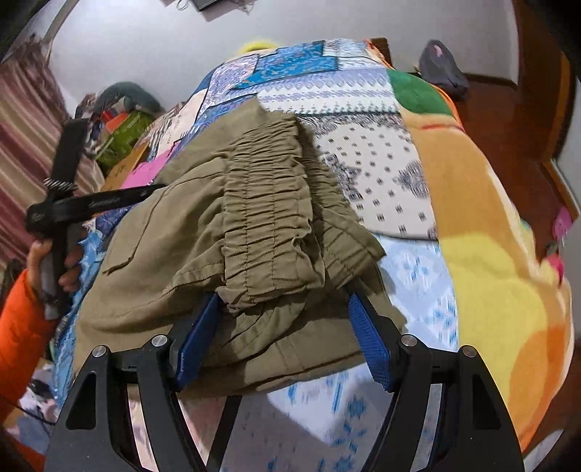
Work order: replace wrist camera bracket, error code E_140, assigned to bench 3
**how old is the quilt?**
can't tell from the photo

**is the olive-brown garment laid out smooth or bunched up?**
bunched up and wrinkled

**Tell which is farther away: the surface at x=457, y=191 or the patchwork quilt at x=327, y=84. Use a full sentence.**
Checking the surface at x=457, y=191 against the patchwork quilt at x=327, y=84, the farther from the camera turns out to be the patchwork quilt at x=327, y=84.

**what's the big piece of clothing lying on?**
a bed with a patchwork quilt

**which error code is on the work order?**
The work order lists error code E_140.

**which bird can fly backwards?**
the hummingbird

